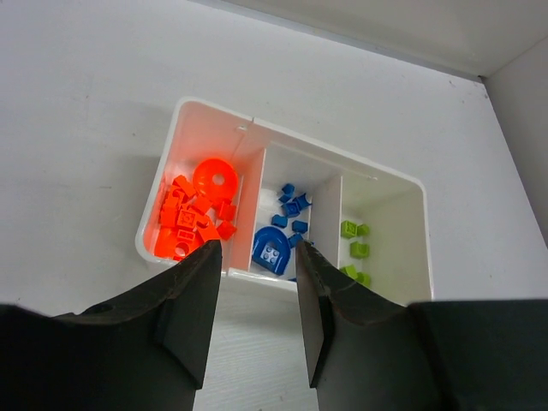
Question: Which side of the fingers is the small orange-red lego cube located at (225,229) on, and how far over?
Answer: 4.4 centimeters left

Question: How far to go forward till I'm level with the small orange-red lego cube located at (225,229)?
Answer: approx. 11.5 centimeters

